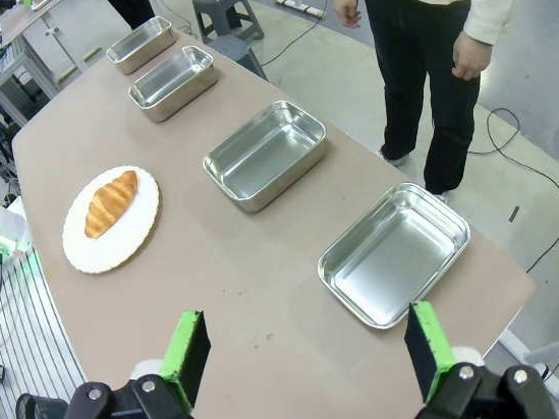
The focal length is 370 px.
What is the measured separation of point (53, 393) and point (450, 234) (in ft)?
2.806

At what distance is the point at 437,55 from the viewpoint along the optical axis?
0.851m

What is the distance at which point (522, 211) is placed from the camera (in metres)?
1.310

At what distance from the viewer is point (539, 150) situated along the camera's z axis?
1.422 metres

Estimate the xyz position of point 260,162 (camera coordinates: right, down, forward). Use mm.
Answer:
(-33, -80, 617)

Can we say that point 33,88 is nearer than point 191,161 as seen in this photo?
No

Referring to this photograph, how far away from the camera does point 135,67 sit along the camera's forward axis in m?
0.875

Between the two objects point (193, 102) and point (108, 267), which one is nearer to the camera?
point (108, 267)

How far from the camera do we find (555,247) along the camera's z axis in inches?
46.79

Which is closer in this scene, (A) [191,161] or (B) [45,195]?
(A) [191,161]

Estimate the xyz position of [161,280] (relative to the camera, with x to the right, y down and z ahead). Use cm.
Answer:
(-18.6, 11.1, 55.3)

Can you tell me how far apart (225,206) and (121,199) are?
0.654 feet

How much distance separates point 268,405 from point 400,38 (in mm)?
973

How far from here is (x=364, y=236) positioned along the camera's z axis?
48.9 cm

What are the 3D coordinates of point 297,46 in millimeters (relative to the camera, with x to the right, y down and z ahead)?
(113, -1042, 2190)

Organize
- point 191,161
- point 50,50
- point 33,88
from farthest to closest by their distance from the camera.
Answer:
point 50,50 → point 33,88 → point 191,161

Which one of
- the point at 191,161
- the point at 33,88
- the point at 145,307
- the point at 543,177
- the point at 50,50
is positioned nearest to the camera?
the point at 145,307

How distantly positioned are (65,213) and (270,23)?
2206 millimetres

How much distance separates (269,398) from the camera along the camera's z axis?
16.84 inches

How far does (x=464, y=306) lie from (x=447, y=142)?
33.45 inches

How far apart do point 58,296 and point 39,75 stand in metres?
1.736

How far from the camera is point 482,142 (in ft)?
4.973

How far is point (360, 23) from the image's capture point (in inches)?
85.86
